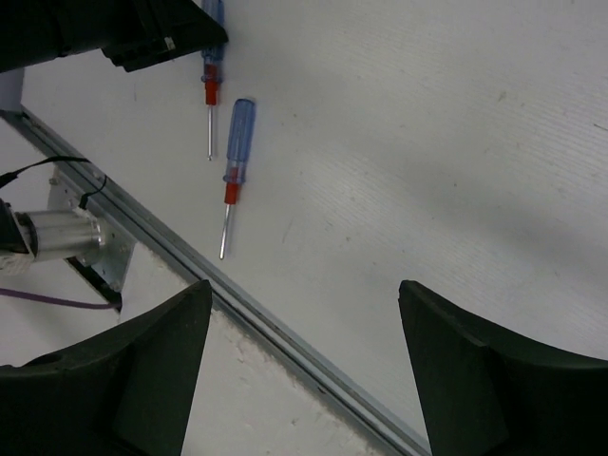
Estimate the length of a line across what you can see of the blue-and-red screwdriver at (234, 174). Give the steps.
Physical size ≈ 16.6 cm
Opposite edges: (223, 259), (245, 99)
Apparent size = sqrt((245 - 223)^2 + (259 - 99)^2) = 162 px
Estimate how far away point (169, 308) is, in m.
0.109
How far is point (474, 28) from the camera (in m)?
0.258
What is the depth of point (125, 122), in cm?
45.6
